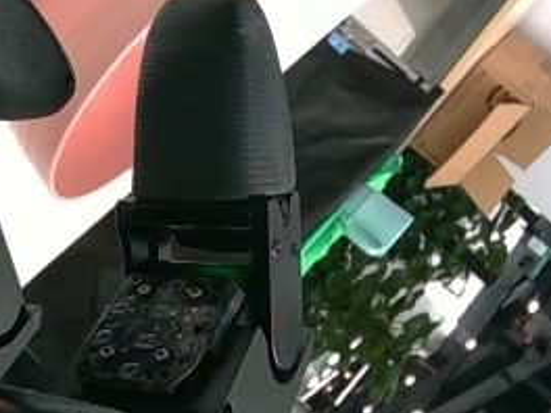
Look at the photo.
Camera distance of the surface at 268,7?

About 2.0 ft

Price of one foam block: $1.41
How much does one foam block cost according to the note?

One foam block costs $1.41.

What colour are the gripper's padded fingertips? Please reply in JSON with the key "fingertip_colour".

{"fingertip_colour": "black"}

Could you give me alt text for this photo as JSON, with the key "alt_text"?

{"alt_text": "Tilted close-up of a black robot gripper near a rounded pink object, with a pale teal block, green leaves and an open cardboard box in the background"}

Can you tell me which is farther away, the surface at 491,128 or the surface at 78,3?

The surface at 491,128

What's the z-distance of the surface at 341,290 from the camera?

About 11.7 ft

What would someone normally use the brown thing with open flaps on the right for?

Storing or shipping things

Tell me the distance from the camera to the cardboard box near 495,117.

About 7.6 ft

